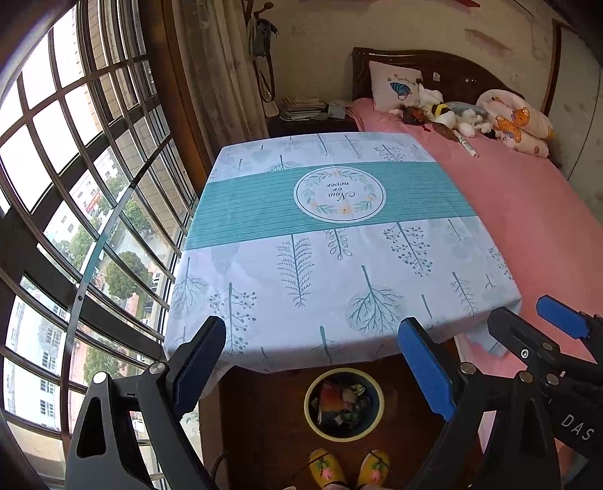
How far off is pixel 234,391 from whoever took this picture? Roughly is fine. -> Its depth is about 0.93 m.
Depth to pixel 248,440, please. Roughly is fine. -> Roughly 0.79 m.
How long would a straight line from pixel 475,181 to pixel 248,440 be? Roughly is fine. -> About 1.58 m.
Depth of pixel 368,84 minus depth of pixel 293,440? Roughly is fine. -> Roughly 0.59 m.
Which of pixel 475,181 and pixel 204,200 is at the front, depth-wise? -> Pixel 204,200 sits closer.
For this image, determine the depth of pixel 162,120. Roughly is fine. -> I'd say 0.77 m.
